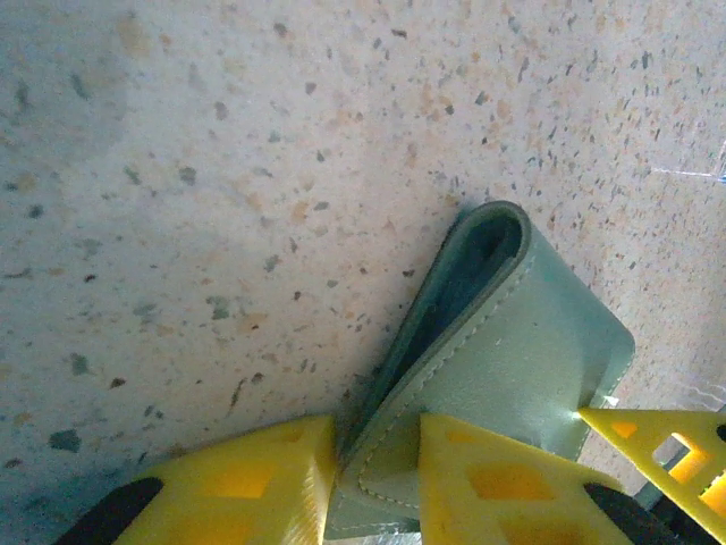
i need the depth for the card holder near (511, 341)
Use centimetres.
Maybe 9.3cm.
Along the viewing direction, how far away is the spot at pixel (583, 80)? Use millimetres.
Somewhere near 106mm.
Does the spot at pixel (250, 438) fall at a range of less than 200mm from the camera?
yes
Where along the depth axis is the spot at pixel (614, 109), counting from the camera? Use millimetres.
Maybe 119mm.
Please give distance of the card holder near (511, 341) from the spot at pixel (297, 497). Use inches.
I'd say 2.1in.
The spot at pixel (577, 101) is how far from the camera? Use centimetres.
Approximately 10.8cm.
